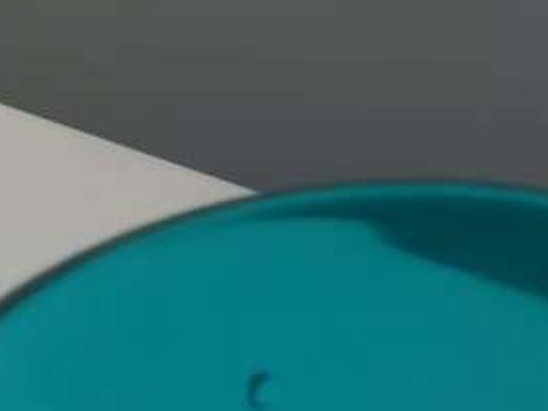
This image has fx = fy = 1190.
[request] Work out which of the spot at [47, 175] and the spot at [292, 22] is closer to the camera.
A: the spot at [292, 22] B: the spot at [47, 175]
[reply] B
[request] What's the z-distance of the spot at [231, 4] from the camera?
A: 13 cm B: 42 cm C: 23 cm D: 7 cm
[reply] B
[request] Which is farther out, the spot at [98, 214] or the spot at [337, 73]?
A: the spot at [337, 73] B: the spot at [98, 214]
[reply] A
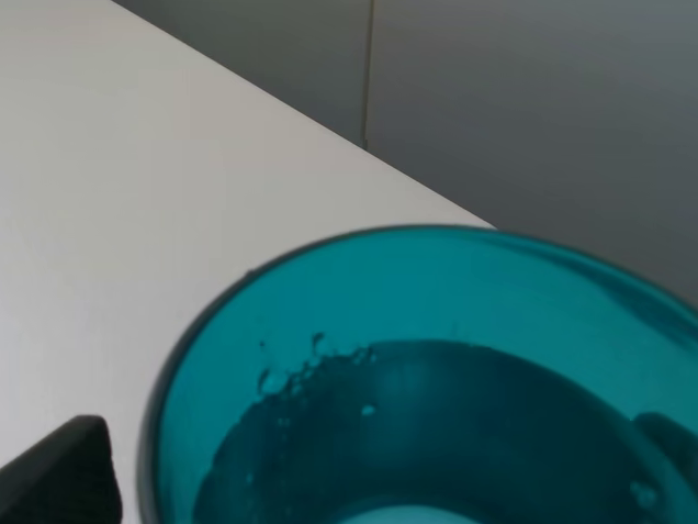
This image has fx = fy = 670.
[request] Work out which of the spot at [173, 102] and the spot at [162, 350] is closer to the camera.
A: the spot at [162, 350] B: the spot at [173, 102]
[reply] A
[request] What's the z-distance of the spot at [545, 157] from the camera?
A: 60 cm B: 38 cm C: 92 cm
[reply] B
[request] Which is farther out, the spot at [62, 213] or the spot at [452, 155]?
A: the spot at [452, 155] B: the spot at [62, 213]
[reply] A
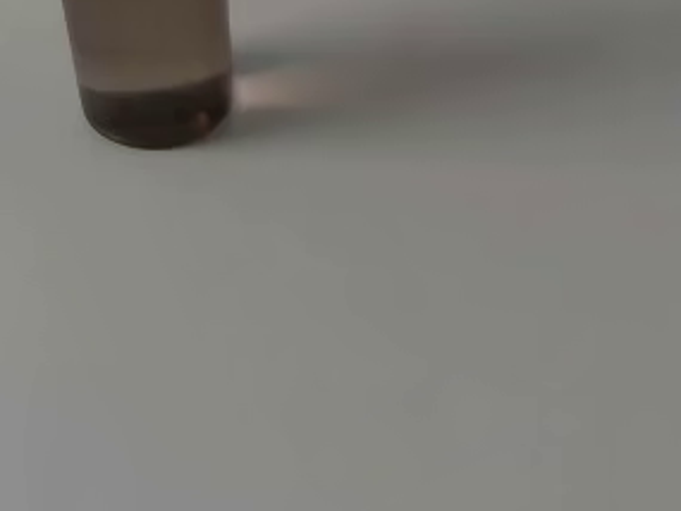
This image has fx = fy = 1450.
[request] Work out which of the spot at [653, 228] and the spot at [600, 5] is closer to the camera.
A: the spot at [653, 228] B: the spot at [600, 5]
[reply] A
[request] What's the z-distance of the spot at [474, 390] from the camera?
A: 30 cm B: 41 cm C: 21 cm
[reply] B
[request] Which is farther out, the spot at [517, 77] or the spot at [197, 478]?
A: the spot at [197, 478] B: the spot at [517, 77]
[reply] B
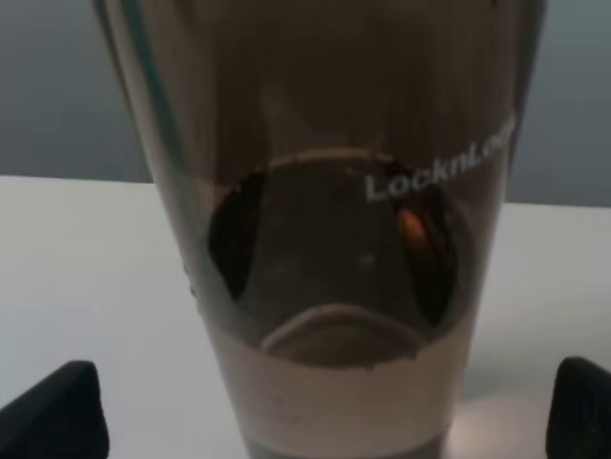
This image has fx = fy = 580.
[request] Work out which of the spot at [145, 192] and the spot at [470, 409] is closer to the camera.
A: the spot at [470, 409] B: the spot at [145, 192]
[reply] A
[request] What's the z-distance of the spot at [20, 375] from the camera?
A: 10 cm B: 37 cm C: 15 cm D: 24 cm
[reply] D
